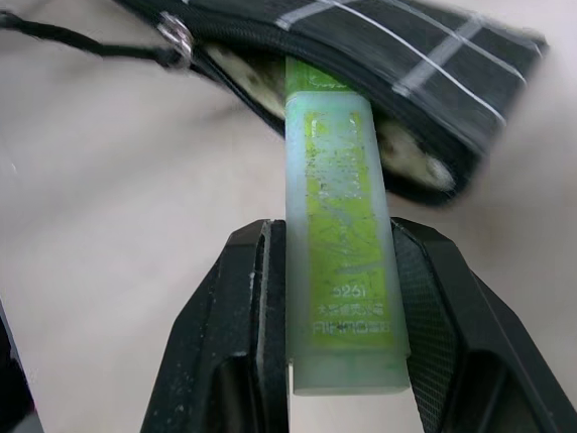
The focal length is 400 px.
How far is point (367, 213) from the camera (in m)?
0.090
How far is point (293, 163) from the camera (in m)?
0.102
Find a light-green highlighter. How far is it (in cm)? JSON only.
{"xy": [332, 149], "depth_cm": 10.4}
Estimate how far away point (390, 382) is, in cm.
7.2
